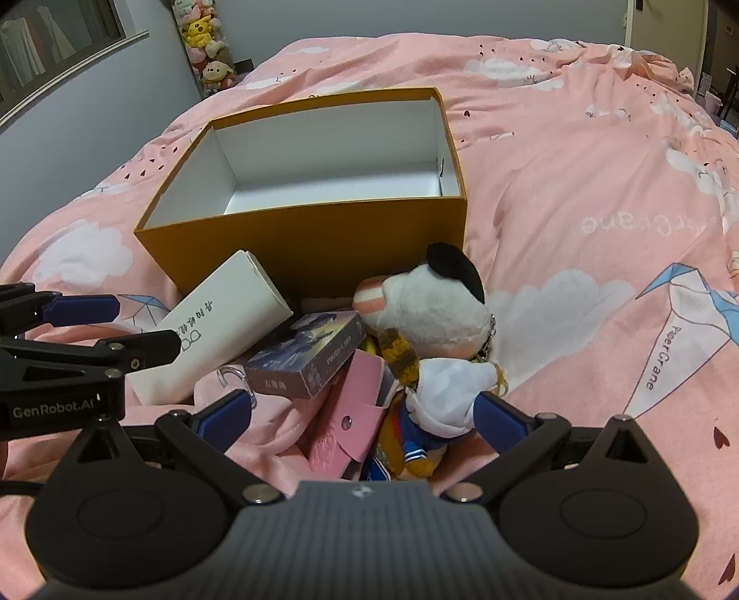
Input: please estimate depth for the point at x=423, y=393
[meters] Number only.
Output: 0.18
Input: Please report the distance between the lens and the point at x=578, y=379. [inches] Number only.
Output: 7
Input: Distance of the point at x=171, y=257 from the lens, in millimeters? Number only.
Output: 299
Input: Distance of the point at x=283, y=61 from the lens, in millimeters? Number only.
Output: 868
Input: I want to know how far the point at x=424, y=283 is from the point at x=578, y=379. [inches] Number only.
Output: 5
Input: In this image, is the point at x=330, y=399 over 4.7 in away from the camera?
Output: Yep.
